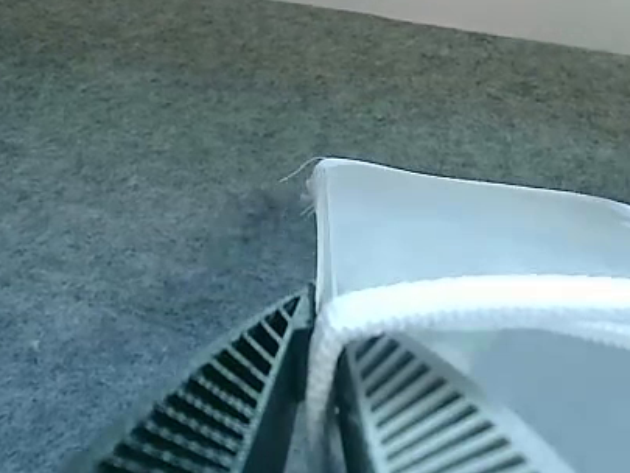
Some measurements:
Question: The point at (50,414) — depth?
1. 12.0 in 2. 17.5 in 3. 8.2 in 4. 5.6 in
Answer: 1

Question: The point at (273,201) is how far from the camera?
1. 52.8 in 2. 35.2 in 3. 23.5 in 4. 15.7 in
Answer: 4

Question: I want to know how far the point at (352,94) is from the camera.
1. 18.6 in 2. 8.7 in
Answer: 1

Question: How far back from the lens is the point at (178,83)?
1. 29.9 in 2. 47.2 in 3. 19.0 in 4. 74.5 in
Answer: 3

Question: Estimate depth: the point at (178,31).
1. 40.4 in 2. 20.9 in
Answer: 2

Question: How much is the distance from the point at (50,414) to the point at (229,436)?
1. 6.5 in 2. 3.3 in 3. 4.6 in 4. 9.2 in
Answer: 4

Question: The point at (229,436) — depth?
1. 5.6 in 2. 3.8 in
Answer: 2

